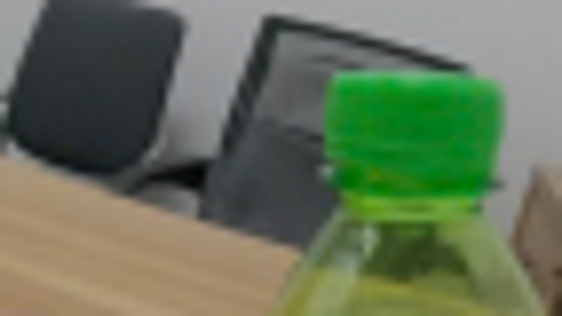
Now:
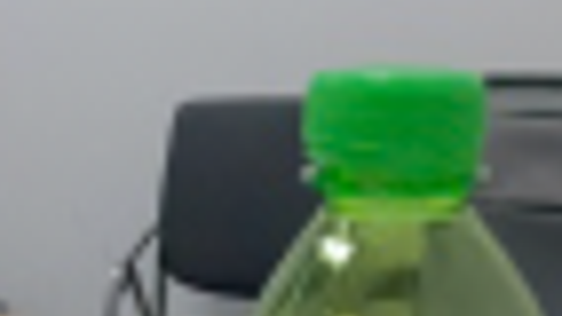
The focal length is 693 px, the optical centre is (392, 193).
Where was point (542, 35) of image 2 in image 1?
[379, 3]
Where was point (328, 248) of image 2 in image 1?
moved
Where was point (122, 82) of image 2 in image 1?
out of view
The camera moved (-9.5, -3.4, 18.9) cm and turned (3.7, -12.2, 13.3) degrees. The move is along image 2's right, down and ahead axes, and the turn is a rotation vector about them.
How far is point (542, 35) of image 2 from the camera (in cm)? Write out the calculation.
In image 1: (379, 3)
Lens distortion: too large to triangulate
Depth by eye ~ 137.0 cm
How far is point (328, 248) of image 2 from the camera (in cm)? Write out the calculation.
In image 1: it moved, so can't triangulate
Depth by eye ~ 11.0 cm
